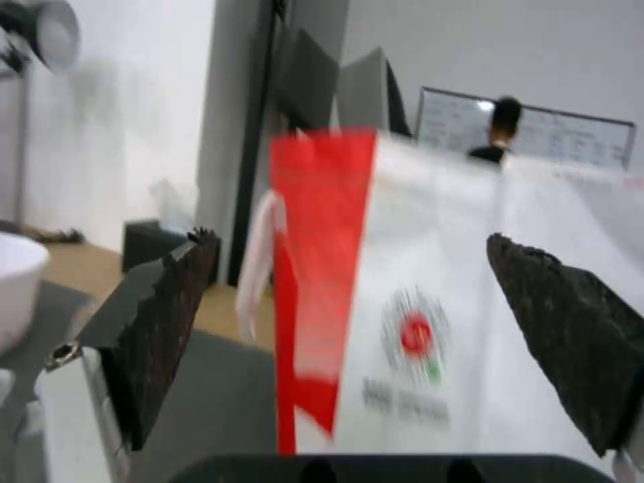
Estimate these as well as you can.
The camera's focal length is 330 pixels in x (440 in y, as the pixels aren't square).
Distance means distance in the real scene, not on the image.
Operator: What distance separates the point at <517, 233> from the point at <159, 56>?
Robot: Best guess: 950 millimeters.
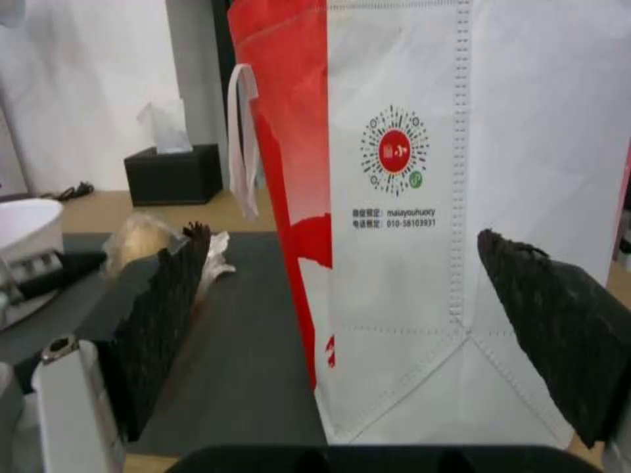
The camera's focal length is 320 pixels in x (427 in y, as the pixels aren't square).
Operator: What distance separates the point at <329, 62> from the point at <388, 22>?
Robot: Best guess: 42 millimeters.
